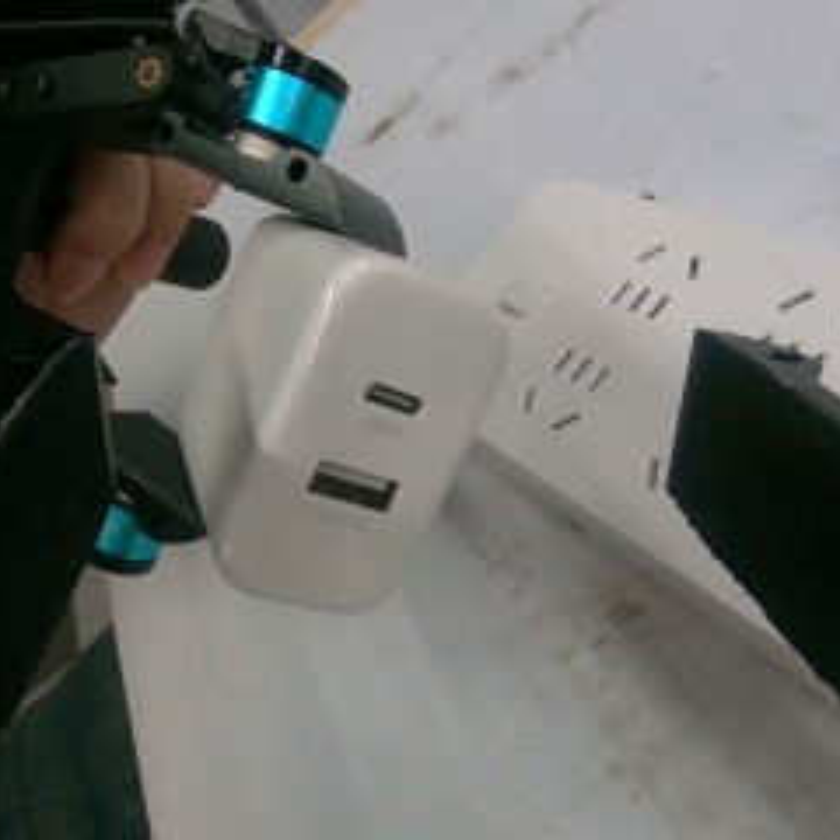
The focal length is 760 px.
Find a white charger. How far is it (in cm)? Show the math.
Pixel: (355, 358)
Edges: (254, 594), (392, 258)
Apparent size = sqrt((392 - 254)^2 + (594 - 258)^2) = 363 px
Real size ≈ 5.5 cm
Distance = focal length * real size / apparent size = 760 * 5.5 / 363 = 11.5 cm
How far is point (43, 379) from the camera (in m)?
0.089
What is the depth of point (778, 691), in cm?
16.7
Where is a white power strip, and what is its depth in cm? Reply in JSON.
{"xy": [614, 271], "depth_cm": 21.6}
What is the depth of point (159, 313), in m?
0.423
